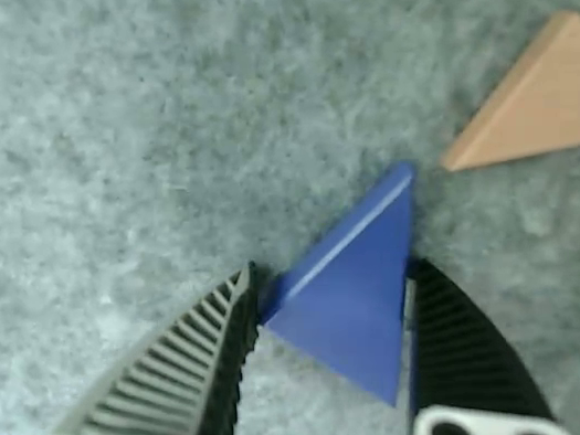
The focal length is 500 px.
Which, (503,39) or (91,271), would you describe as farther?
(91,271)

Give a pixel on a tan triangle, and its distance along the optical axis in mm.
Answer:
(561,94), 93 mm

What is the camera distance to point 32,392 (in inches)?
5.77

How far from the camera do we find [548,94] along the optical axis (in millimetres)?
93

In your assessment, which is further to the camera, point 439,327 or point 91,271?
point 91,271

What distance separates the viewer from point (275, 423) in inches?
5.80

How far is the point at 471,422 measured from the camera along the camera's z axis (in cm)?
7.4

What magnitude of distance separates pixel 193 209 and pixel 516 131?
71mm

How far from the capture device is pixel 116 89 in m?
0.106

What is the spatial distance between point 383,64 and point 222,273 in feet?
0.204

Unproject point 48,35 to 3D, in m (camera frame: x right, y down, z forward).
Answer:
(-0.048, -0.036, 0.102)

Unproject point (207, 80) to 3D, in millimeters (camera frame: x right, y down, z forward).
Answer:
(-17, -28, 103)

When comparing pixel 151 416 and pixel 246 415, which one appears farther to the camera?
pixel 246 415

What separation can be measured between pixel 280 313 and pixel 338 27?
63mm

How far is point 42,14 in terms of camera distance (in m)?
0.100

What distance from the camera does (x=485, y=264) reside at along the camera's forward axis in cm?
11.8

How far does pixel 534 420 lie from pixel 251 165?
7.1 centimetres

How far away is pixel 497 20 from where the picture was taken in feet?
0.305

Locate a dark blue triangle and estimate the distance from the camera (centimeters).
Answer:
(347,303), 11.4 centimeters
